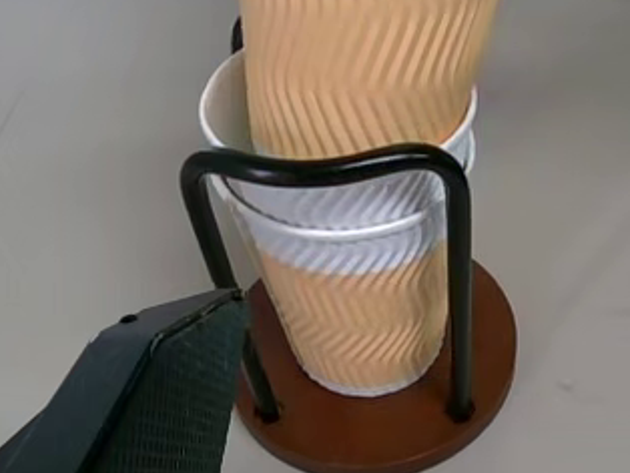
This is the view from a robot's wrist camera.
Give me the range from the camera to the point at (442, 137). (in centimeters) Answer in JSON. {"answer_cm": 19.5}
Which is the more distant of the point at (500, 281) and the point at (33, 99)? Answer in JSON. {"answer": "point at (33, 99)"}
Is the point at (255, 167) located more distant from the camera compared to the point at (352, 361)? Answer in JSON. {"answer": false}
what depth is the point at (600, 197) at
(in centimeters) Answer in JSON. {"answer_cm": 32.1}
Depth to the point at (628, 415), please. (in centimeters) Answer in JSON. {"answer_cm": 25.6}
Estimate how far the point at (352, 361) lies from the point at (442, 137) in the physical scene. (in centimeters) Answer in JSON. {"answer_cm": 8.2}
